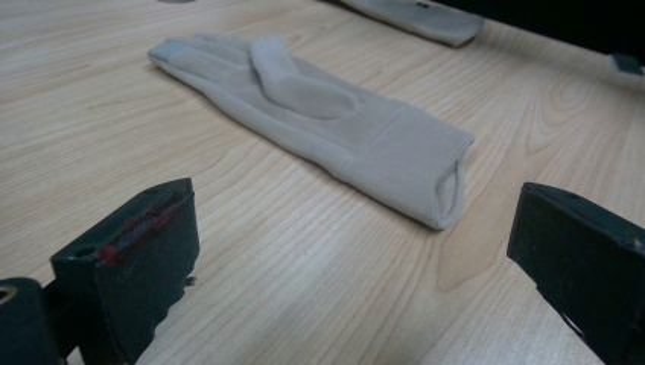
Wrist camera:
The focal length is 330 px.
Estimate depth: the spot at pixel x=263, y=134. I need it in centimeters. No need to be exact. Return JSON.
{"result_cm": 20}
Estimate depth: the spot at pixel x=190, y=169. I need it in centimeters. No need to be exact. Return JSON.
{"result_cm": 18}
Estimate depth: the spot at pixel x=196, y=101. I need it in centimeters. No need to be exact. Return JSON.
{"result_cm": 22}
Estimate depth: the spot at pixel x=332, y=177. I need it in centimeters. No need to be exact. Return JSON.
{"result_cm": 18}
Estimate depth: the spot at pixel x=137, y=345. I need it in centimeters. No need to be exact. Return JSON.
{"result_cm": 6}
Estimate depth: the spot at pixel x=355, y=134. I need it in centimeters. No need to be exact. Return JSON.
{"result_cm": 21}
